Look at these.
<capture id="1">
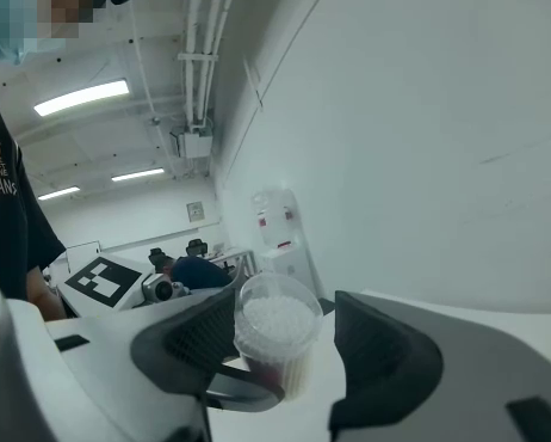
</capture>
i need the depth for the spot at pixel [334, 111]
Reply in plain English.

758 millimeters from the camera.

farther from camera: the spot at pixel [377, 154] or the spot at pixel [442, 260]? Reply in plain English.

The spot at pixel [377, 154], I'd say.

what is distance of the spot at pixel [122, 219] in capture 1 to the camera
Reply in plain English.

3927 millimeters or so.

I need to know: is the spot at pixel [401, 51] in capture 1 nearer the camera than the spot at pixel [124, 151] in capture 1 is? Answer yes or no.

yes

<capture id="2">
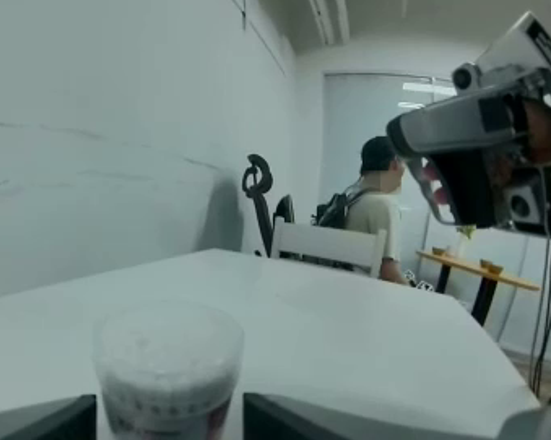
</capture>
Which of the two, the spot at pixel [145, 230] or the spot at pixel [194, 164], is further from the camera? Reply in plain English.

That's the spot at pixel [194, 164].

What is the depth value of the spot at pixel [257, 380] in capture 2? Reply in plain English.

Somewhere near 169 millimeters.

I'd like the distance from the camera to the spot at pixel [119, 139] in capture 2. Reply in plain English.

I'd estimate 632 millimeters.

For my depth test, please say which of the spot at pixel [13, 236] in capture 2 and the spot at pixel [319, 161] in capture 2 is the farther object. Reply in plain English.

The spot at pixel [319, 161] in capture 2, it's more distant.

